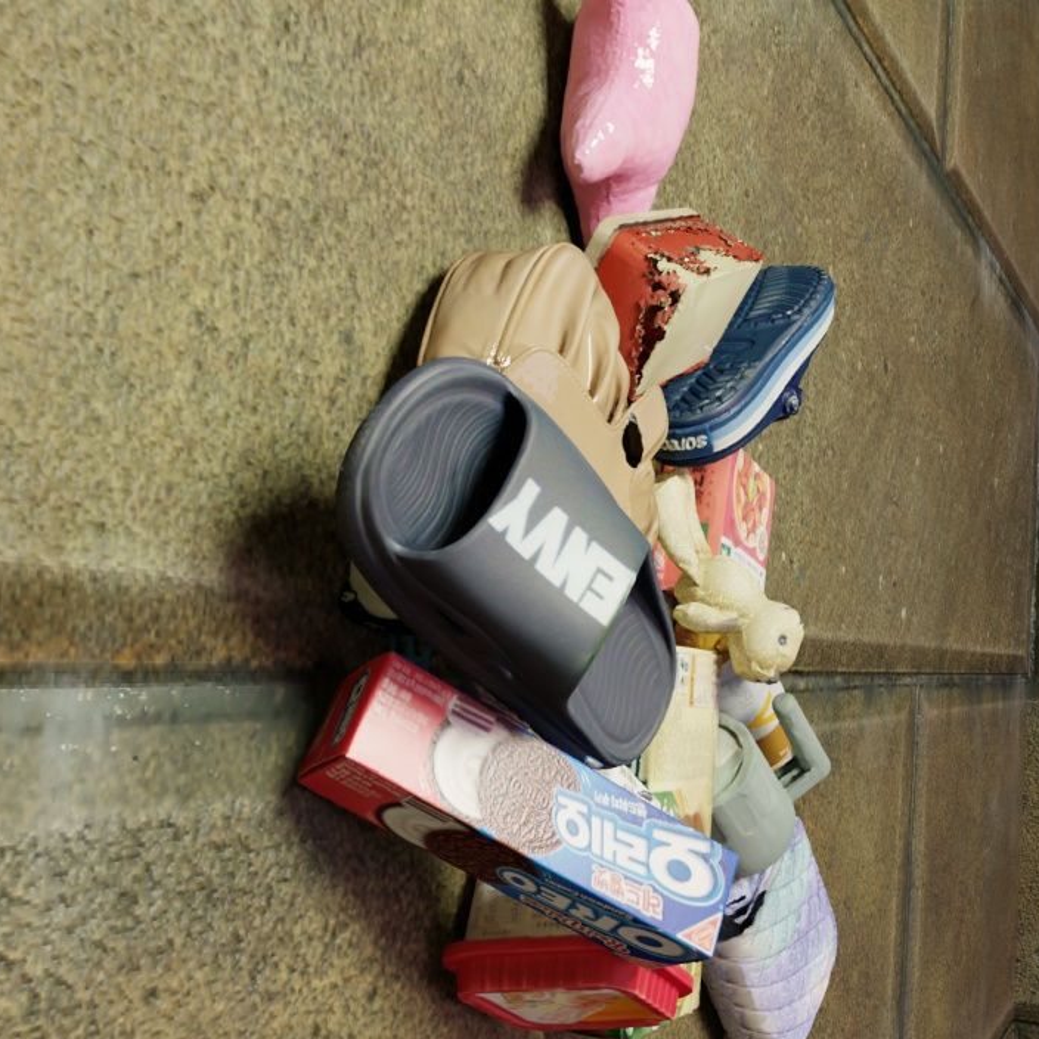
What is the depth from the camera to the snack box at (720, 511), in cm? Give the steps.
Edge pixels: (667, 466), (668, 591)
True size parallel to the image plane ≈ 9.3 cm
Apparent size = sqrt((668 - 667)^2 + (591 - 466)^2) = 125 px
Focal length ≈ 1350 px
Distance from the camera = focal length * true size / apparent size = 1350 * 9.3 / 125 = 100.4 cm
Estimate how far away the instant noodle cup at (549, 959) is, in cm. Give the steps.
Edge pixels: (465, 927), (691, 1010)
True size parallel to the image plane ≈ 13.2 cm
Apparent size = sqrt((691 - 465)^2 + (1010 - 927)^2) = 241 px
Distance from the camera = focal length * true size / apparent size = 1350 * 13.2 / 241 = 73.9 cm
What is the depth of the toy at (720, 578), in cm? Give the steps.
Edge pixels: (654, 488), (793, 662)
True size parallel to the image plane ≈ 14.8 cm
Apparent size = sqrt((793 - 654)^2 + (662 - 488)^2) = 223 px
Distance from the camera = focal length * true size / apparent size = 1350 * 14.8 / 223 = 89.6 cm
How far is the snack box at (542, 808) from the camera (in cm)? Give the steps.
Edge pixels: (329, 708), (720, 925)
True size parallel to the image plane ≈ 20.7 cm
Apparent size = sqrt((720 - 329)^2 + (925 - 708)^2) = 447 px
Distance from the camera = focal length * true size / apparent size = 1350 * 20.7 / 447 = 62.5 cm
